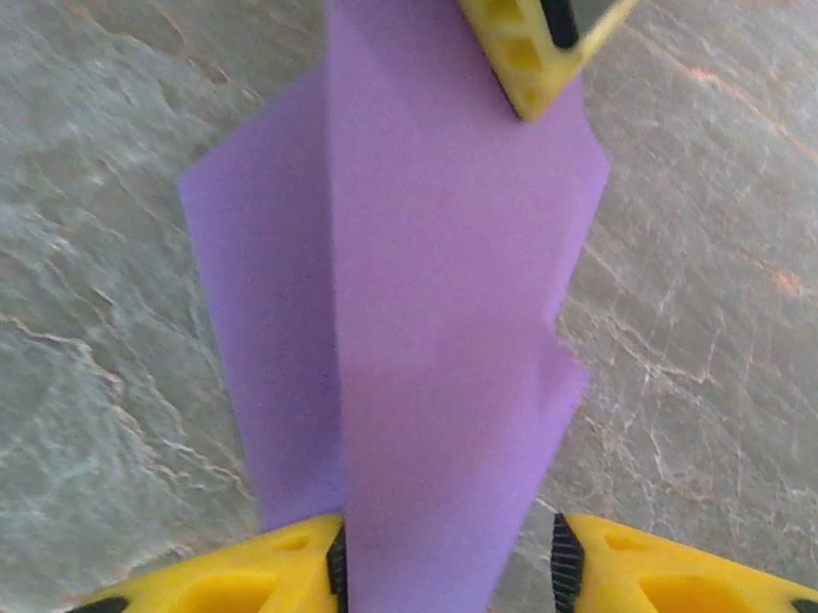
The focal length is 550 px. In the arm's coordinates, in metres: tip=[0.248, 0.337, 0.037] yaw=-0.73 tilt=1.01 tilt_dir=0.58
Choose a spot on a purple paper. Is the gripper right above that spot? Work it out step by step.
Purple paper: at (255, 197)
Spot straight below the gripper: (426, 552)
Error right in the picture ≈ -0.044 m
Error up in the picture ≈ 0.075 m
Picture right, in the arm's axes = (cos(yaw), sin(yaw)) = (cos(-0.73), sin(-0.73)) = (0.745, -0.667)
Picture up, in the arm's axes = (-sin(yaw), cos(yaw)) = (0.667, 0.745)
Move = error right · picture right + error up · picture up = -0.044 · (0.745, -0.667) + 0.075 · (0.667, 0.745) = (0.017, 0.085) m
Target = tip + move = (0.248, 0.337) + (0.017, 0.085) = (0.265, 0.422) m
Length of the move = √(0.017² + 0.085²) = 0.087 m
Lined up (within 0.02 m)? 0.087 ≥ 0.02, so no
